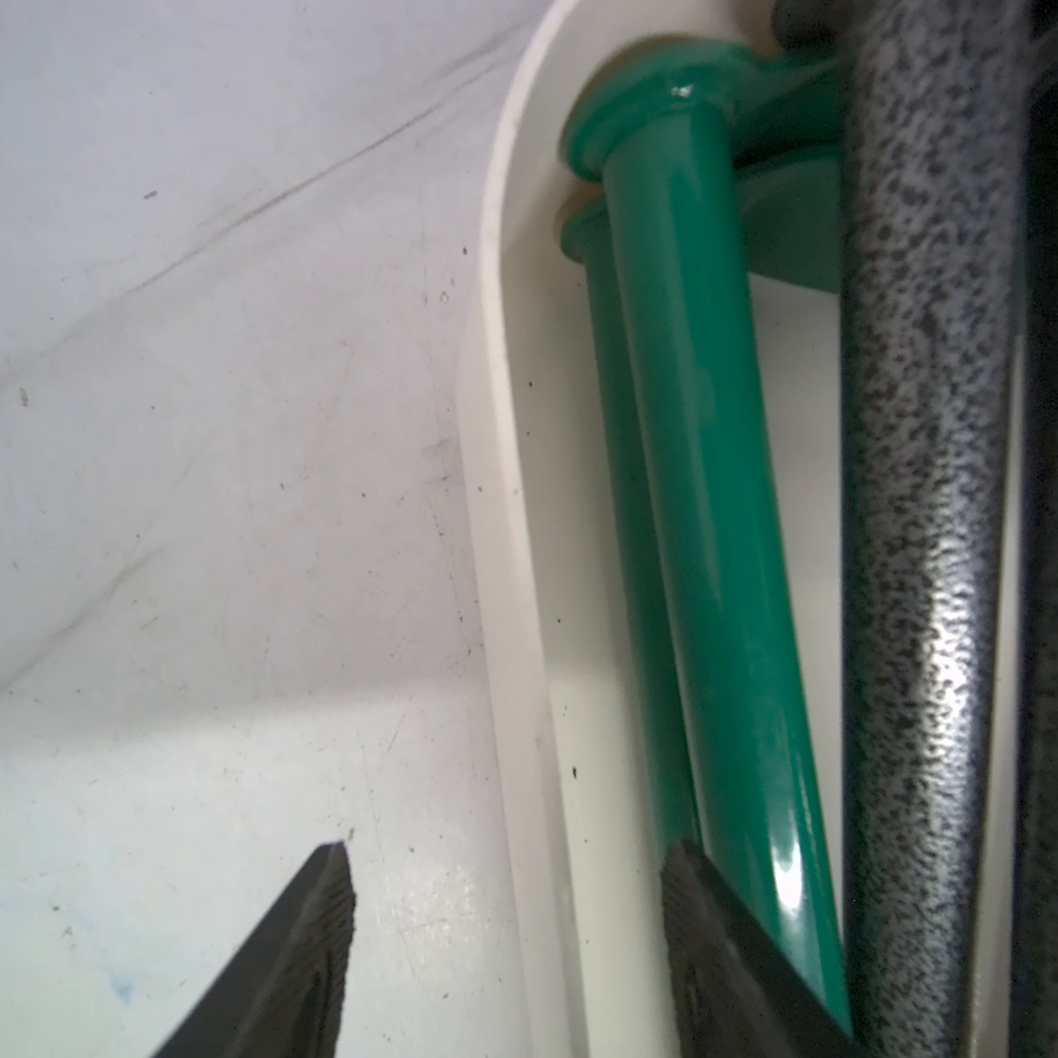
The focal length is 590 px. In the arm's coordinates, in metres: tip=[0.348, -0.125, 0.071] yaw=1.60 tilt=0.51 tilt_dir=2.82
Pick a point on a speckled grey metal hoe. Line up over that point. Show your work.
Speckled grey metal hoe: pixel (935, 56)
Where the gripper would land: (438, 745)
Gap right in the image ≈ 0.048 m
Gap up in the image ≈ 0.103 m
Image right, in the arm's axes = (cos(yaw), sin(yaw)) = (cos(1.60), sin(1.60)) = (-0.029, 1.000)
Image up, in the arm's axes = (-sin(yaw), cos(yaw)) = (-1.000, -0.029)
Move = gap right * image right + gap up * image up = 0.048 * (-0.029, 1.000) + 0.103 * (-1.000, -0.029) = (-0.104, 0.045) m
Target = tip + move = (0.348, -0.125) + (-0.104, 0.045) = (0.244, -0.080) m
Length of the move = sqrt((-0.104)^2 + 0.045^2) = 0.113 m
Lined up before moving (within 0.02 m)? 0.113 >= 0.02, so no
